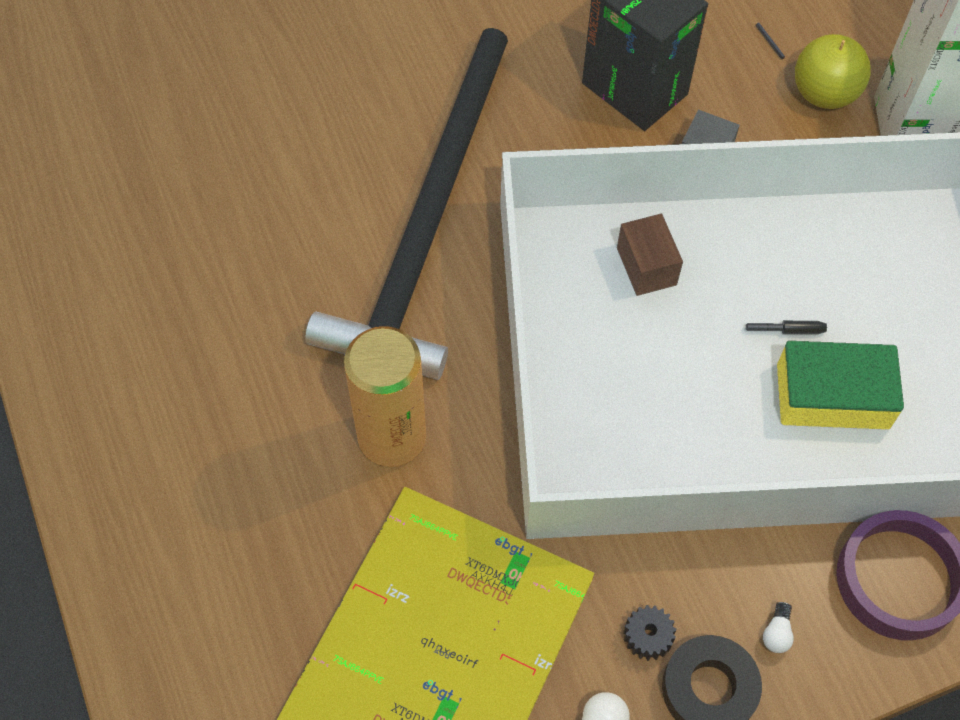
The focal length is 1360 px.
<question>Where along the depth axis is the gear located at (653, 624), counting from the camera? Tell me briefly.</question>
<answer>971 mm from the camera.</answer>
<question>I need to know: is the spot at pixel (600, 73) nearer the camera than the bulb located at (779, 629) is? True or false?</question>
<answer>False</answer>
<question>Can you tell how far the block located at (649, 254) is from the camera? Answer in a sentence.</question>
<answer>That's 1086 mm.</answer>
